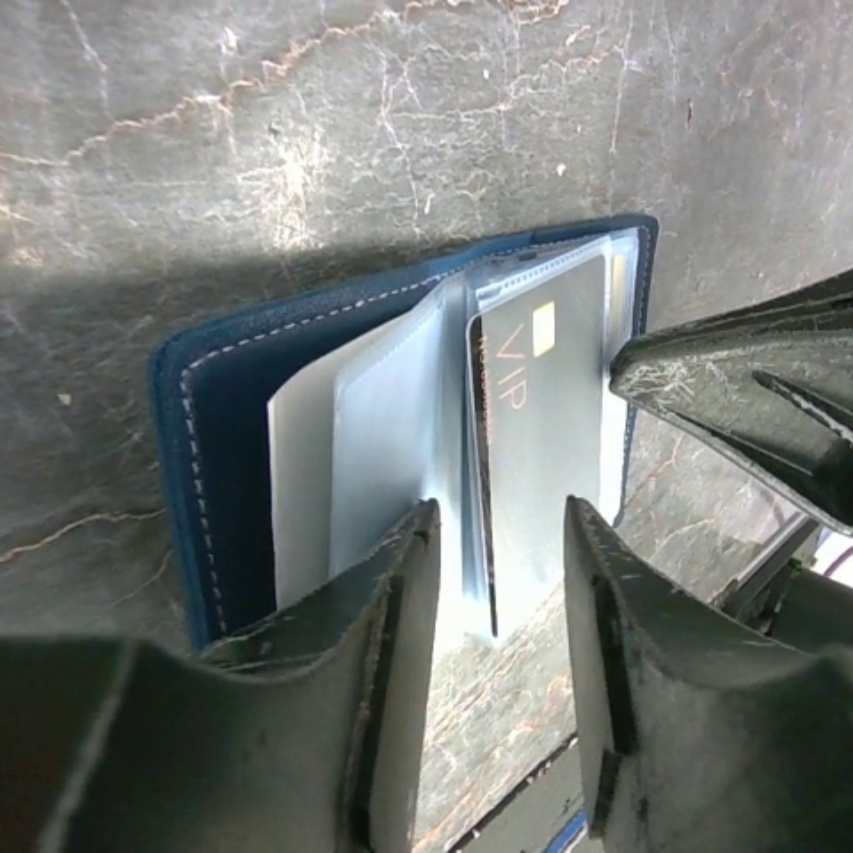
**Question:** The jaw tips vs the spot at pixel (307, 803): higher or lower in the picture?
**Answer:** In the picture, the jaw tips appear higher than the spot at pixel (307, 803).

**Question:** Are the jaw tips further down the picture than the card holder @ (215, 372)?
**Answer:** Yes.

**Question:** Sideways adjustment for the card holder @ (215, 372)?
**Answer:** About 4.3 cm left.

